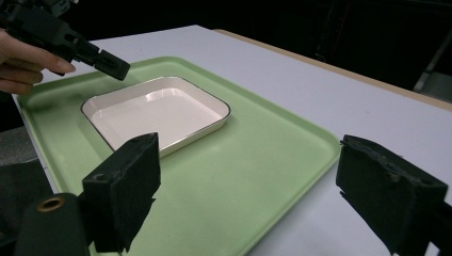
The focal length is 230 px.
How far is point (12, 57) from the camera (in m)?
0.256
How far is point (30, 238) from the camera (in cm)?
4.8
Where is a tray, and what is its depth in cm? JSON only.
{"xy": [163, 106], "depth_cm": 33.7}
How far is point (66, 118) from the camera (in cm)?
30.1
